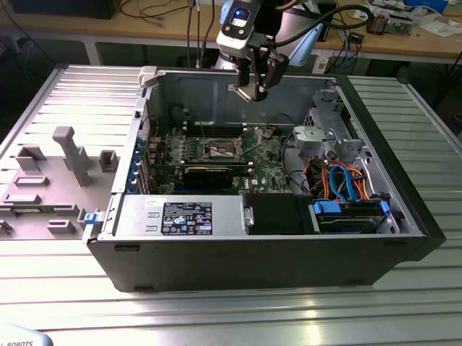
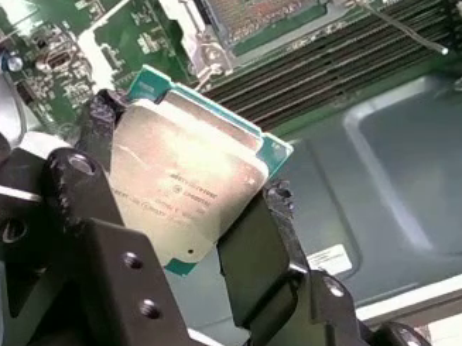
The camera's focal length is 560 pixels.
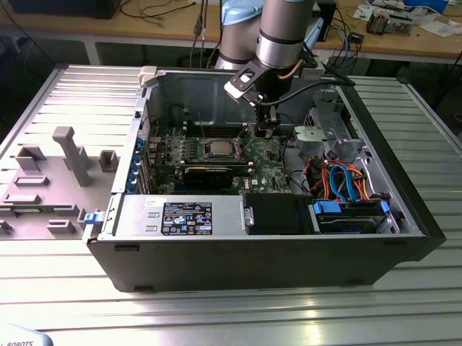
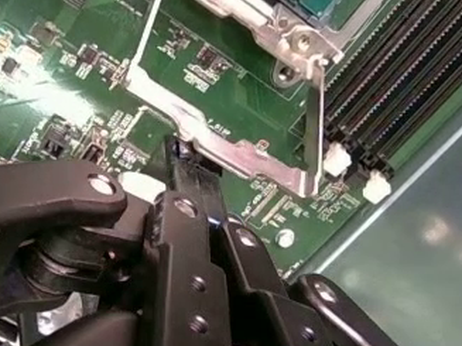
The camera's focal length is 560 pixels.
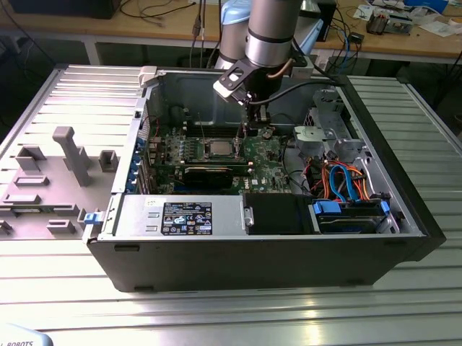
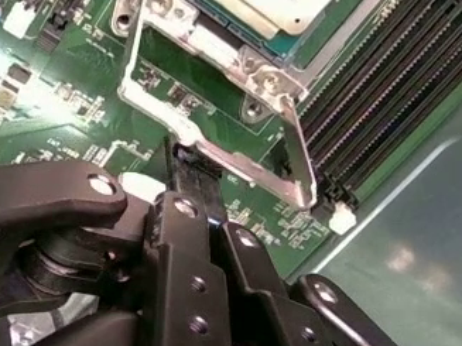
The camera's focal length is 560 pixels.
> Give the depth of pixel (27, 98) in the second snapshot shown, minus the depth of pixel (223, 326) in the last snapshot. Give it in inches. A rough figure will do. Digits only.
8
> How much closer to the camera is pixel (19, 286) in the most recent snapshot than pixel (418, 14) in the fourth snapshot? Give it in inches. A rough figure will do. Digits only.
4
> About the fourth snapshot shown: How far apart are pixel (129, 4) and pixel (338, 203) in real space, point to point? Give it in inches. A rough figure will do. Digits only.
4
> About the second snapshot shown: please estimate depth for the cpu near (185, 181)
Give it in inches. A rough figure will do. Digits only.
6
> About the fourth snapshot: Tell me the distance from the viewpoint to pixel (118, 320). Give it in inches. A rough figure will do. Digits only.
3
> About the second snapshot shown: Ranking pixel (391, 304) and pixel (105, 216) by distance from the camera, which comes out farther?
pixel (391, 304)
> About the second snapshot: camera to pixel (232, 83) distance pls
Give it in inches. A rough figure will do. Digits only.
13
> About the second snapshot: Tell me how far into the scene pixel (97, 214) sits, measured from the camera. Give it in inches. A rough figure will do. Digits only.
4
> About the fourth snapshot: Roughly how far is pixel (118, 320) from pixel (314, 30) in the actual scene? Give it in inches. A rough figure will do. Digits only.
5
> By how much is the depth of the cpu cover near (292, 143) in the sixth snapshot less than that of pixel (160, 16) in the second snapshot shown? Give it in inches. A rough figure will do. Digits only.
4
